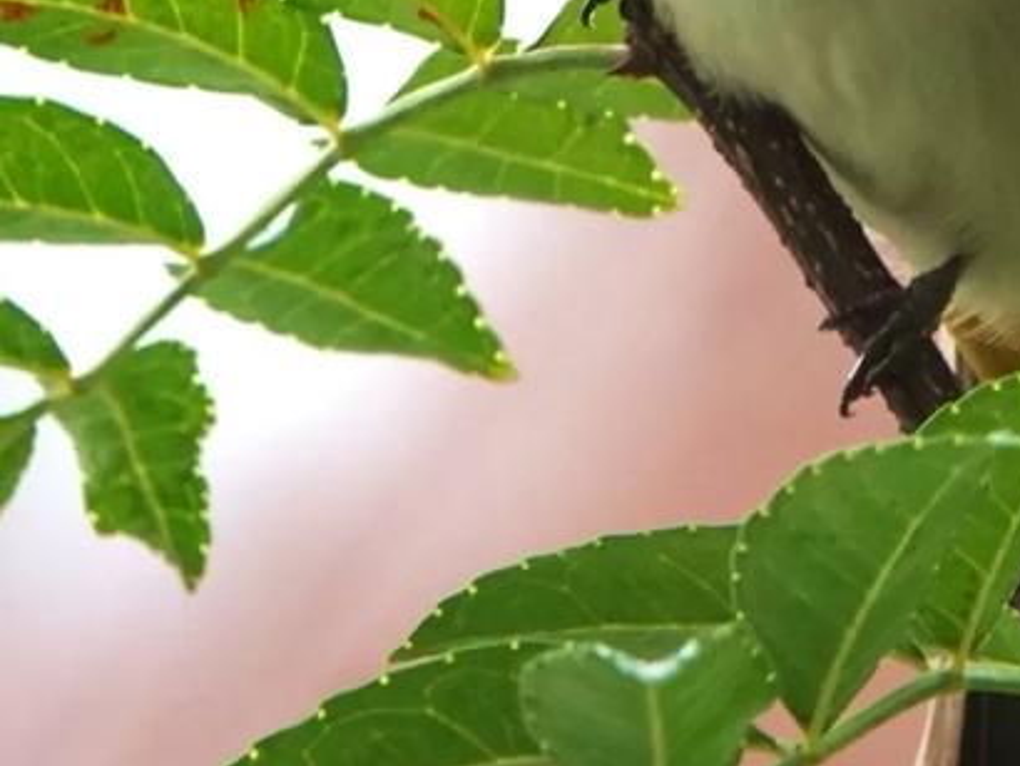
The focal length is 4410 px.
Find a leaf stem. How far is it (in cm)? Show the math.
Position in the image: (339, 155)
Edge pixels: (21, 414), (613, 46)
Apparent size = sqrt((613 - 21)^2 + (414 - 46)^2) = 697 px
True size: about 7.6 cm
Depth = focal length * true size / apparent size = 4410 * 7.6 / 697 = 48.1 cm
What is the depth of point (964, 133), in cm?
59.5
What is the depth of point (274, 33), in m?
0.481
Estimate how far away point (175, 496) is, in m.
0.469
